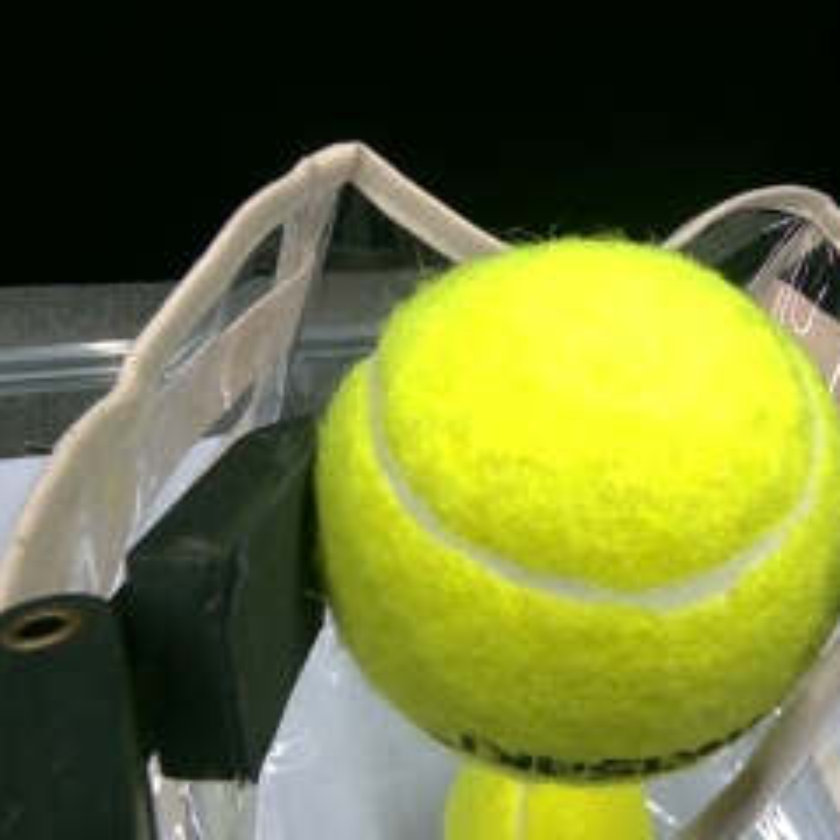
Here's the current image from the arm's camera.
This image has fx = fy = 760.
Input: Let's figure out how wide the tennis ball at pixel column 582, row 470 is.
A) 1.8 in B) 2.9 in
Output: A)
